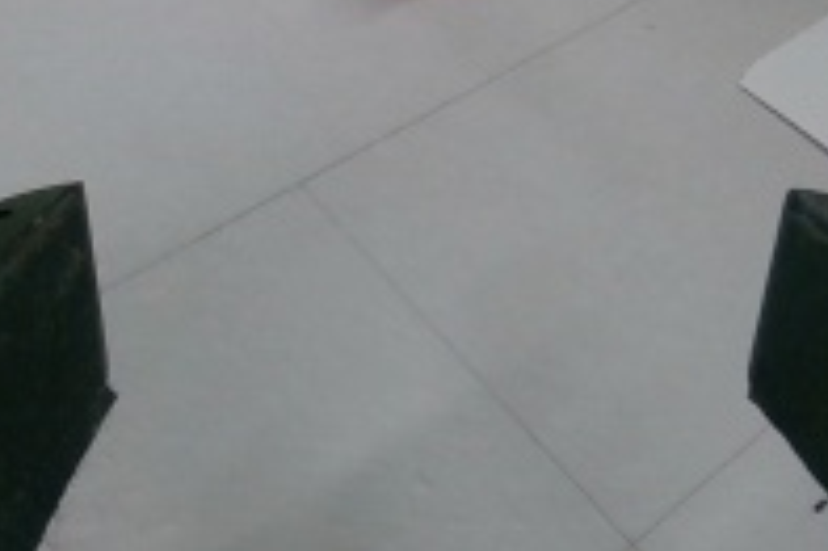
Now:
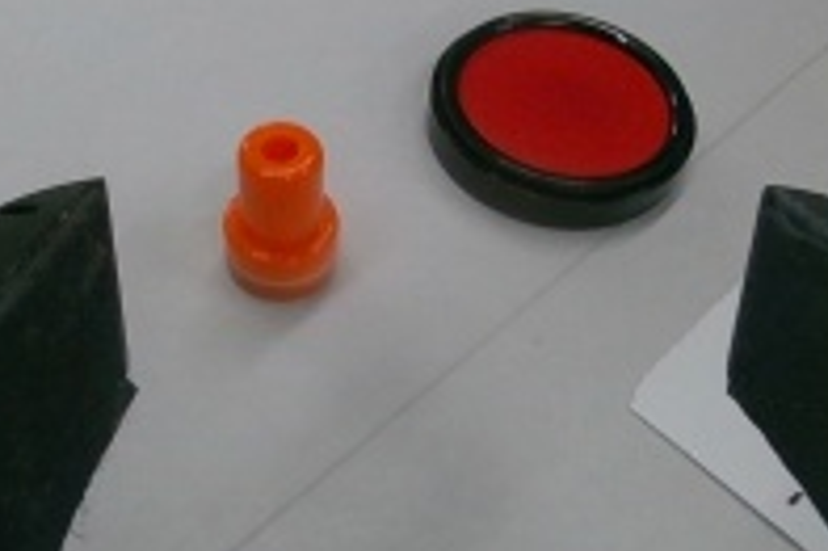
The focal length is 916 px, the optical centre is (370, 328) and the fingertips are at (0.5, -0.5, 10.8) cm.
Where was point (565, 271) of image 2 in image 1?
out of view
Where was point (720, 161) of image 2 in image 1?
out of view
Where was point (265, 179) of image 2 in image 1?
out of view
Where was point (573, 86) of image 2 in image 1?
out of view
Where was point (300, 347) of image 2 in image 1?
[420, 12]
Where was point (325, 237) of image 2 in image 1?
out of view
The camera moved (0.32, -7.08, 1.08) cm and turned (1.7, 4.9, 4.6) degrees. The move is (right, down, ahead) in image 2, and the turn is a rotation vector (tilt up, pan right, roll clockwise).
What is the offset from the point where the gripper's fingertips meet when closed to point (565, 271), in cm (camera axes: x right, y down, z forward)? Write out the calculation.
Match in image 1: out of view, so can't triangulate
Estimated depth ≈ 21.9 cm
Right of the camera = (x − centre x) × depth / focal length = (565 − 370) × 21.9 / 916 = 4.7 cm
Down from the camera = (y − centre y) × depth / focal length = (271 − 328) × 21.9 / 916 = -1.4 cm
From the fingertips = (right, down, depth) − fingertips = (4.7, -1.4, 21.9) − (0.5, -0.5, 10.8) = (4.2, -0.9, 11.1) cm
Between the fingers? no
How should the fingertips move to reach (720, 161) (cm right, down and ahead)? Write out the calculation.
Match in image 1: out of view, so can't triangulate
Estimated depth ≈ 24.4 cm
Right of the camera = (x − centre x) × depth / focal length = (720 − 370) × 24.4 / 916 = 9.3 cm
Down from the camera = (y − centre y) × depth / focal length = (161 − 328) × 24.4 / 916 = -4.4 cm
From the fingertips = (right, down, depth) − fingertips = (9.3, -4.4, 24.4) − (0.5, -0.5, 10.8) = (8.8, -3.9, 13.6) cm
Between the fingers? no
